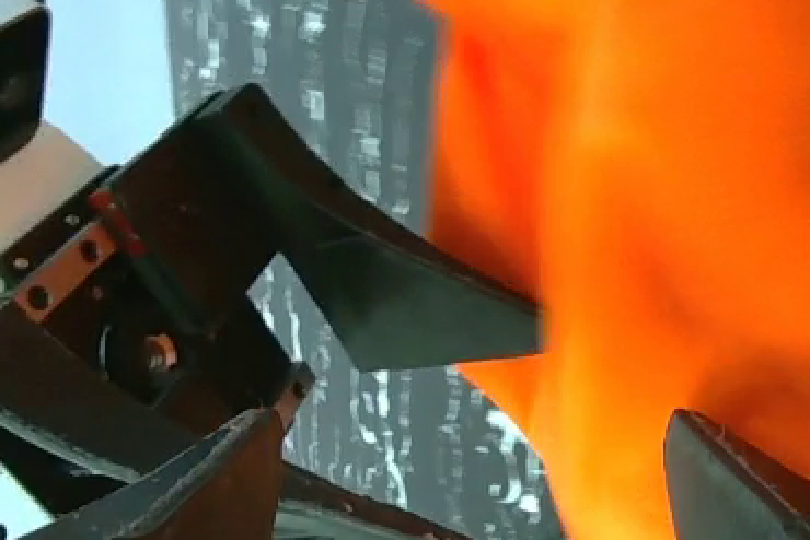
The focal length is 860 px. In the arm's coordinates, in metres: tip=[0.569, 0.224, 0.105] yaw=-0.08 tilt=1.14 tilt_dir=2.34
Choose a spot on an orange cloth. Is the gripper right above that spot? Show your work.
Orange cloth: at (806, 99)
Going straight down, the gripper lands at: (803, 350)
Error right in the image: about 0.026 m
Error up in the image: about 0.054 m
Image right, in the arm's axes = (cos(yaw), sin(yaw)) = (cos(-0.08), sin(-0.08)) = (0.997, -0.080)
Image up, in the arm's axes = (-sin(yaw), cos(yaw)) = (0.080, 0.997)
Move = error right * image right + error up * image up = 0.026 * (0.997, -0.080) + 0.054 * (0.080, 0.997) = (0.030, 0.052) m
Target = tip + move = (0.569, 0.224) + (0.030, 0.052) = (0.599, 0.276) m
Length of the move = sqrt(0.030^2 + 0.052^2) = 0.060 m
Lined up (within 0.02 m)? 0.060 >= 0.02, so no
